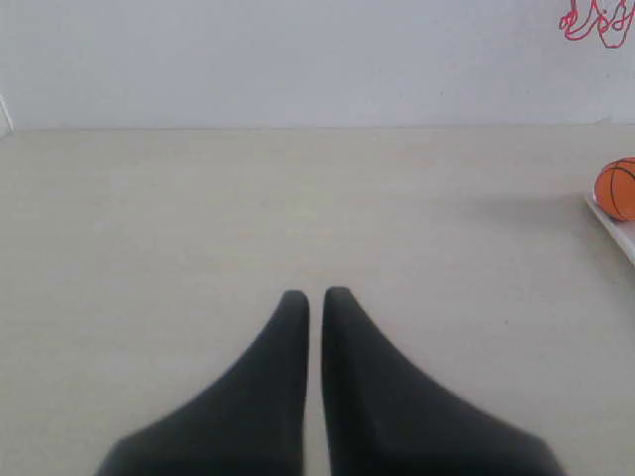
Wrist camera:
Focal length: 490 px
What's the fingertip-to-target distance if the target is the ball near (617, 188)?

43.2 cm, roughly.

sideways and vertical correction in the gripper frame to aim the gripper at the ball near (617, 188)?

Shift 27.3 cm right and 6.3 cm down.

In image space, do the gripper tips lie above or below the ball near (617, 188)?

The gripper tips appear below the ball near (617, 188) in the frame.

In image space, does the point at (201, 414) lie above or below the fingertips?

The point at (201, 414) appears below the fingertips in the photo.

